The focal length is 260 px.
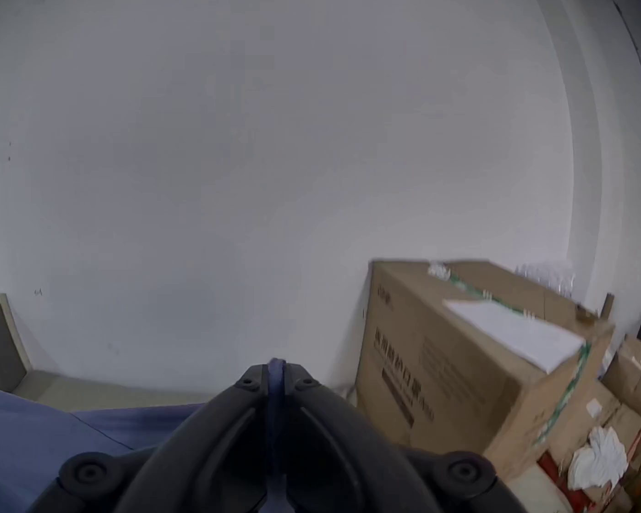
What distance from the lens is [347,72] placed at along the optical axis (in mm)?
664

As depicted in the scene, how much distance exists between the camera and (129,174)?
596mm

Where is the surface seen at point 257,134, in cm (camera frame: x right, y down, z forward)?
(-16.6, -34.3, 66.0)

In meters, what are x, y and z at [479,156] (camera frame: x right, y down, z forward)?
(0.613, -0.369, 0.830)

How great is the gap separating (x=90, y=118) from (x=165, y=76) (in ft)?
0.92

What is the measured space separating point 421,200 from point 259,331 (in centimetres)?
69.1

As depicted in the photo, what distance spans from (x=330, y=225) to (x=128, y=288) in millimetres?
681

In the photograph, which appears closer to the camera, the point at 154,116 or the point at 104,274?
the point at 154,116

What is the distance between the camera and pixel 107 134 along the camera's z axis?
542 mm

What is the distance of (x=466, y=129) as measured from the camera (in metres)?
0.79

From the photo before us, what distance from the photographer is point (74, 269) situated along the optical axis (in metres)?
0.61

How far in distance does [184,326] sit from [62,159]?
2.360ft

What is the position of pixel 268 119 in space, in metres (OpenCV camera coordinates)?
(-0.134, -0.384, 0.655)

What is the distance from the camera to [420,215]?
83.6cm

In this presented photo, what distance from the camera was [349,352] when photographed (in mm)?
918

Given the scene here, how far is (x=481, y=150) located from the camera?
0.83 metres

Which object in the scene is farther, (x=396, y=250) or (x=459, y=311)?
(x=396, y=250)

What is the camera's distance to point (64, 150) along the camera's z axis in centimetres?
50.5

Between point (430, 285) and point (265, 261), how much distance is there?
473mm

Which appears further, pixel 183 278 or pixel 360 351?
pixel 360 351

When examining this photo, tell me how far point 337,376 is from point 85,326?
3.246 feet
